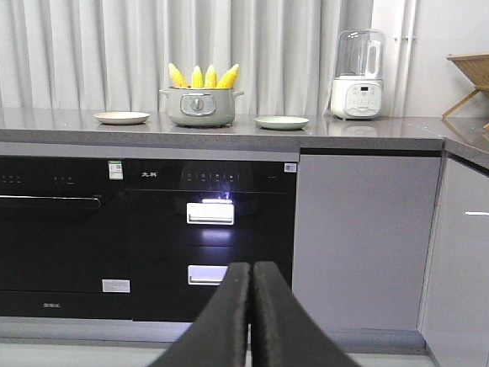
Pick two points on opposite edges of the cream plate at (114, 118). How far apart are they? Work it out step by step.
Physical size ≈ 18.5 cm
Edge pixels: (95, 118), (148, 118)
Size in the image = 148 − 95 = 53 px
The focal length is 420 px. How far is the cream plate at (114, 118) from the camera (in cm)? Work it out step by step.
Depth = focal length × physical size / size in the image = 420 × 18.5 / 53 = 146.6 cm
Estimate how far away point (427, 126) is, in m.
1.597
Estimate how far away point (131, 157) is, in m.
1.386
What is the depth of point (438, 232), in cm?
138.4
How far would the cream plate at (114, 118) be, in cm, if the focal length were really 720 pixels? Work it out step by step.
Depth = focal length × physical size / size in the image = 720 × 18.5 / 53 = 251.3 cm
